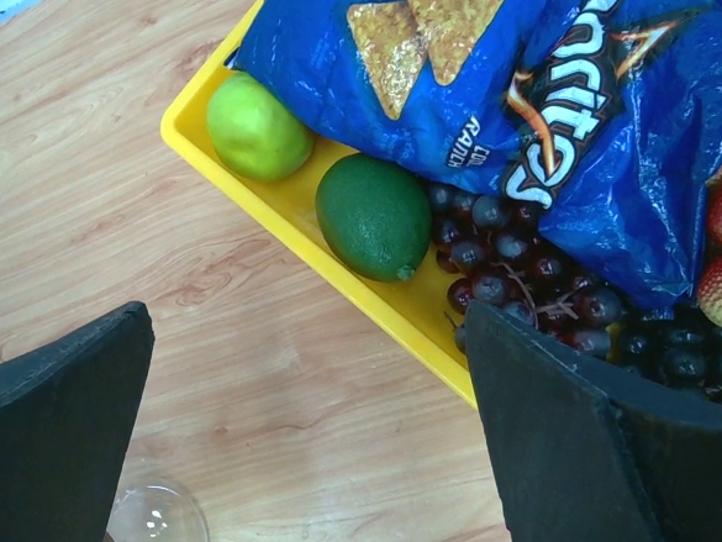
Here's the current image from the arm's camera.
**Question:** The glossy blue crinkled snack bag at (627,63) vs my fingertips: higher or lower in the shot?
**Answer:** The glossy blue crinkled snack bag at (627,63) is higher in the shot.

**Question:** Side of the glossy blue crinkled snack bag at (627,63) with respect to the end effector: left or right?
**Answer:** Right, that's it.

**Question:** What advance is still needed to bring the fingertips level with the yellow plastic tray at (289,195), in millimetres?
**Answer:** 187 millimetres forward.

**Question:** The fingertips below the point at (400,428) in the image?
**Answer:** No.

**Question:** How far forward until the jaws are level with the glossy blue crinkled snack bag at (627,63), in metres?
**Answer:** Close to 0.146 metres.

